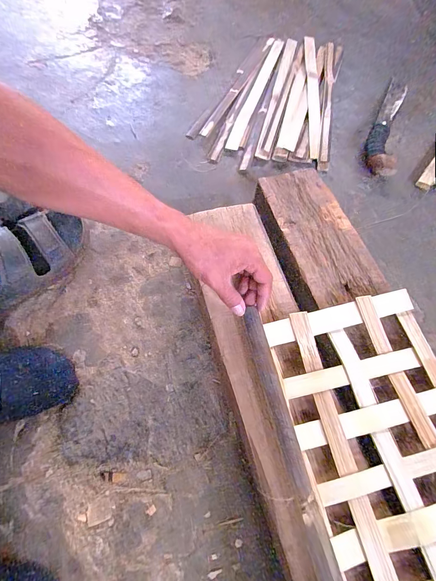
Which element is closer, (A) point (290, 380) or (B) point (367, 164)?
(A) point (290, 380)

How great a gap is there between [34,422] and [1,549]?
12.7 centimetres

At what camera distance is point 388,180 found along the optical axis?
0.542 meters

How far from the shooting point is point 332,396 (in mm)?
344

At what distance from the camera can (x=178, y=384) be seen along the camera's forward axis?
0.406 m

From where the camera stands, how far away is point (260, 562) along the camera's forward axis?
0.324 metres

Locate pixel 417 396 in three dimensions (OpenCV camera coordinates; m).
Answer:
(0.228, 0.122, 0.348)

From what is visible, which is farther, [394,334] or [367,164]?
[367,164]

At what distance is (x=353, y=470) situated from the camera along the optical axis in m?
0.314

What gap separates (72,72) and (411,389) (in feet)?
2.945

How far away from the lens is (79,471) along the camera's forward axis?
1.201 ft

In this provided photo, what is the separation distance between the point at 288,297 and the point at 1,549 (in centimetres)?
43.3

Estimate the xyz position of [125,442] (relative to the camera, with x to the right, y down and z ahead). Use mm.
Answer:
(-115, 188, 376)

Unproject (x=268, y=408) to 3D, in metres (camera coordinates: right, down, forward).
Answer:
(0.056, 0.131, 0.338)

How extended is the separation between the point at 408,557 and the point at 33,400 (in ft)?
1.458

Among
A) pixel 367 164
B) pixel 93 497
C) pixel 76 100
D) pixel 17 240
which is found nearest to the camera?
pixel 93 497

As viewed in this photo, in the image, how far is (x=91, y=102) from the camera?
0.654 metres

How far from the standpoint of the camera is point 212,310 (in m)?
0.391

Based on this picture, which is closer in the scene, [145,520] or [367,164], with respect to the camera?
[145,520]

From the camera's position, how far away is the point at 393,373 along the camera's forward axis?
358 millimetres

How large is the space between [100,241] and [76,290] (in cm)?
9.0

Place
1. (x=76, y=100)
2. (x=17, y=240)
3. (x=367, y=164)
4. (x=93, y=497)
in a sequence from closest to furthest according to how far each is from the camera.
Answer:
(x=93, y=497), (x=17, y=240), (x=367, y=164), (x=76, y=100)

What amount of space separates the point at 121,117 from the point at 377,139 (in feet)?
1.672
